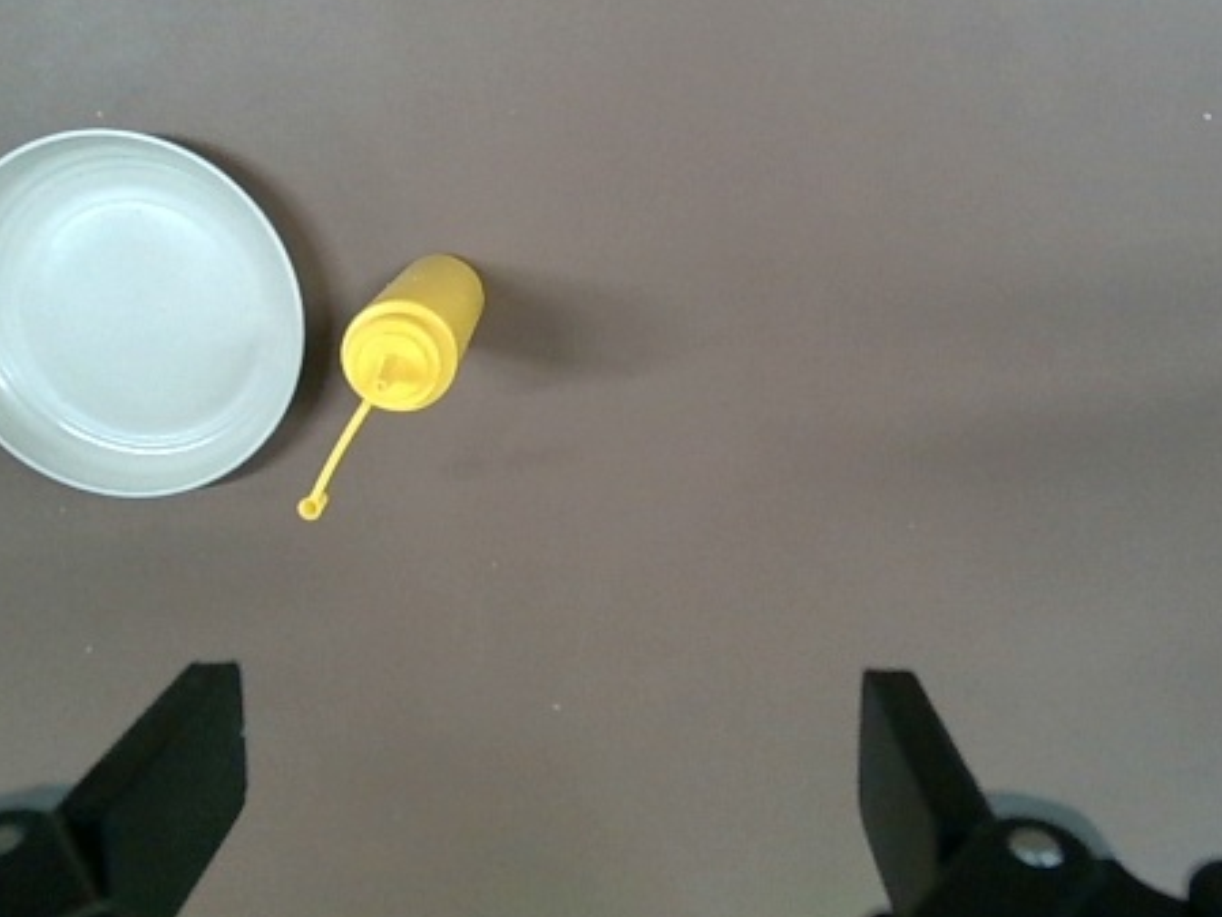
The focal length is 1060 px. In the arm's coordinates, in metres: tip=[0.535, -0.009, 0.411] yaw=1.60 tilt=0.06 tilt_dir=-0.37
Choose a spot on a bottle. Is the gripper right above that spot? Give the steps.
Bottle: at (409, 341)
Going straight down, the gripper lands at: (619, 290)
Offset right in the picture: about -0.081 m
Offset up in the picture: about 0.003 m
Picture right, in the arm's axes = (cos(yaw), sin(yaw)) = (cos(1.60), sin(1.60)) = (-0.029, 1.000)
Picture up, in the arm's axes = (-sin(yaw), cos(yaw)) = (-1.000, -0.029)
Move = offset right * picture right + offset up * picture up = -0.081 * (-0.029, 1.000) + 0.003 * (-1.000, -0.029) = (-0.001, -0.081) m
Target = tip + move = (0.535, -0.009) + (-0.001, -0.081) = (0.534, -0.090) m
Distance to move = sqrt((-0.001)^2 + (-0.081)^2) = 0.081 m
Lined up (within 0.02 m)? 0.081 >= 0.02, so no
